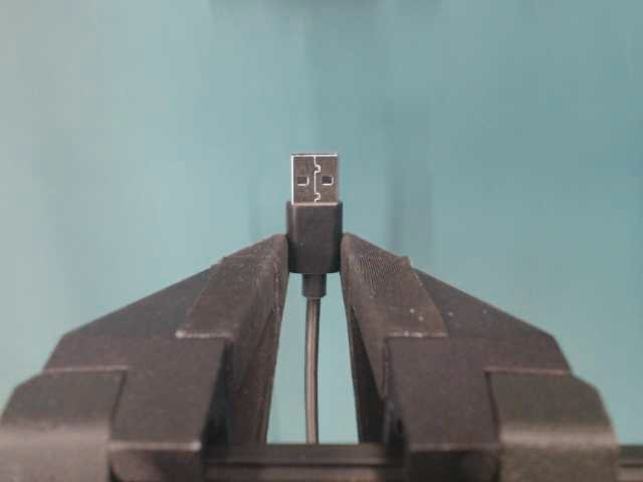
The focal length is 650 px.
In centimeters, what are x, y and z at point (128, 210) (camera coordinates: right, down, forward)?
(-6.0, -1.3, 20.6)

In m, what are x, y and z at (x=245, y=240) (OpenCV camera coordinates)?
(-0.023, -0.003, 0.210)

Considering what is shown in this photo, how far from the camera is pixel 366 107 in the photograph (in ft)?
0.692

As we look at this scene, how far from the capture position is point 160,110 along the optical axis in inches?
8.03

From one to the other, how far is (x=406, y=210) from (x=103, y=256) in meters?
0.100

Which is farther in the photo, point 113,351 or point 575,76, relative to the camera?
point 575,76

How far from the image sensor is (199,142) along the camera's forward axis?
206 mm

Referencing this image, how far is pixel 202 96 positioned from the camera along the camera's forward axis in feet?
0.671

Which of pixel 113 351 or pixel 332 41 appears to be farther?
pixel 332 41

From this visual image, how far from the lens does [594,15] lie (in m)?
0.213

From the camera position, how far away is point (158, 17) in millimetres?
198

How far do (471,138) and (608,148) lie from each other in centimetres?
5.0

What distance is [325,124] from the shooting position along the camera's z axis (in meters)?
0.210

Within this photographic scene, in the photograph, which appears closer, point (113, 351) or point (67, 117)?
point (113, 351)

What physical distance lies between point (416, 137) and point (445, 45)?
0.030m

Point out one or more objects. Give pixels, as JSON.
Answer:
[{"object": "USB cable", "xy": [315, 216]}]

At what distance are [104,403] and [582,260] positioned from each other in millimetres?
196

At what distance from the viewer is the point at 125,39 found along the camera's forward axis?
7.80 inches
